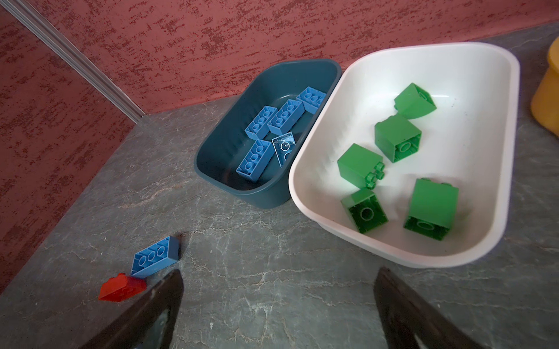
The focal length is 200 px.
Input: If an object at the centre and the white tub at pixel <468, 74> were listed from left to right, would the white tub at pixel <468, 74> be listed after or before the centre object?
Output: After.
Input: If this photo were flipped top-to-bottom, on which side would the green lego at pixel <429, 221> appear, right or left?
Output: Right.
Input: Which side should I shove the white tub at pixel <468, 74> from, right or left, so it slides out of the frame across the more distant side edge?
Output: Right.
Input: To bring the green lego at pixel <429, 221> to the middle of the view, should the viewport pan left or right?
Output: Right.
